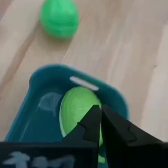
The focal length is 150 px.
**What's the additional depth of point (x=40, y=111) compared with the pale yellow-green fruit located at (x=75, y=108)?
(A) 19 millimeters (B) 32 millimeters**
B

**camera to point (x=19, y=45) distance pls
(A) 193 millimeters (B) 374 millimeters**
A

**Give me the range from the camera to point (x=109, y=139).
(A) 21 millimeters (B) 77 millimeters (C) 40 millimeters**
B

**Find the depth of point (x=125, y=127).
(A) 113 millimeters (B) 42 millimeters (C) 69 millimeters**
C

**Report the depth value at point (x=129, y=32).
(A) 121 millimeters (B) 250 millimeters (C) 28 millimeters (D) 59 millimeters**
B

